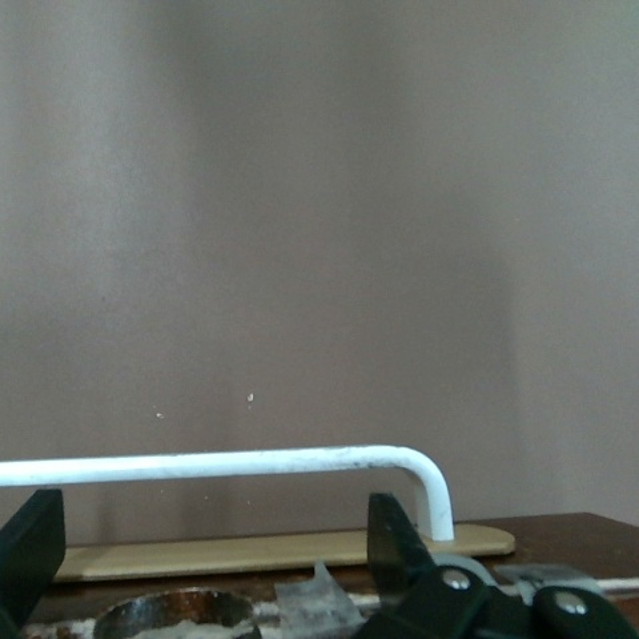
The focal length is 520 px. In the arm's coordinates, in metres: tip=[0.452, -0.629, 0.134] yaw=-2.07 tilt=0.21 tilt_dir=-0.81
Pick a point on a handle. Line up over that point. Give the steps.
Handle: pixel (180, 466)
Spot straight below the gripper: (216, 457)
Error right in the picture ≈ -0.011 m
Error up in the picture ≈ 0.017 m
Picture right, in the arm's axes = (cos(yaw), sin(yaw)) = (cos(-2.07), sin(-2.07)) = (-0.479, -0.878)
Picture up, in the arm's axes = (-sin(yaw), cos(yaw)) = (0.878, -0.479)
Move = error right × picture right + error up × picture up = -0.011 × (-0.479, -0.878) + 0.017 × (0.878, -0.479) = (0.020, 0.002) m
Target = tip + move = (0.452, -0.629) + (0.020, 0.002) = (0.472, -0.627) m
Length of the move = √(0.020² + 0.002²) = 0.02010 m
Already lined up (within 0.02 m)? 0.02010 ≥ 0.02, so no
